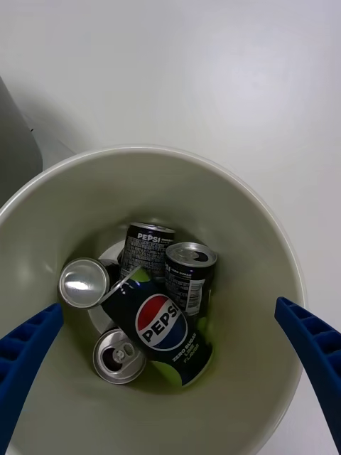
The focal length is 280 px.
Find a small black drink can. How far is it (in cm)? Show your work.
Location: (148, 247)
Endpoints: (124, 248), (165, 257)
Apparent size = sqrt((165 - 124)^2 + (257 - 248)^2) = 42 px
Physical size: about 4.4 cm
Distance from the camera = focal length * physical size / apparent size = 280 * 4.4 / 42 = 29.3 cm
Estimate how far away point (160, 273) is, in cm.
28.9
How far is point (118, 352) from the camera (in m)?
0.28
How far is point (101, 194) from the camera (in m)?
0.23
